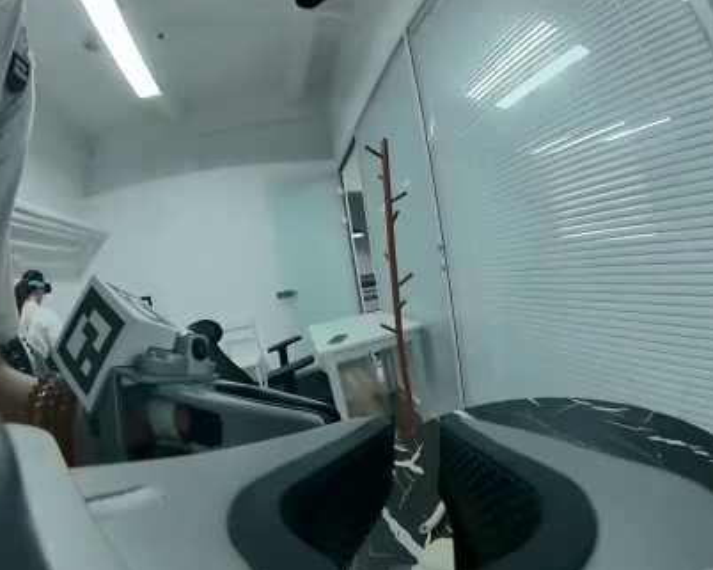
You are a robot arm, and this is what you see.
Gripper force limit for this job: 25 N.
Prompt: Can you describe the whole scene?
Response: Two dark-padded gripper fingers point toward a black surface with white marble-like veins. Behind them are a reddish-brown coat stand, a small white table, a dark chair and a glass partition with blinds. On the left there is a cube with a black and white marker, and a person with dark headgear is partly visible farther back.

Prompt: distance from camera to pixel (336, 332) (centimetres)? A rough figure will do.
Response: 190

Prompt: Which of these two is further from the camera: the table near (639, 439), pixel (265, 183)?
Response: pixel (265, 183)

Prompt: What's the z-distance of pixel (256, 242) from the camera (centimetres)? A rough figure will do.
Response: 323

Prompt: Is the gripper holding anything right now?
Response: No, the gripper's fingers are open and nothing is held between them.

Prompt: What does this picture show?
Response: It shows a bright office-like room seen from a gripper camera, with two dark gripper fingers in front, a wooden coat stand, a white table and a wall with horizontal blinds.

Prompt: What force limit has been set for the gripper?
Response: The gripper force limit is 25 N.

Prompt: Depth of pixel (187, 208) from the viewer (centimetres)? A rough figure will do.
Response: 308

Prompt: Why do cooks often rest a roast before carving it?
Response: Resting lets the juices settle so that less of them run out when the meat is cut.

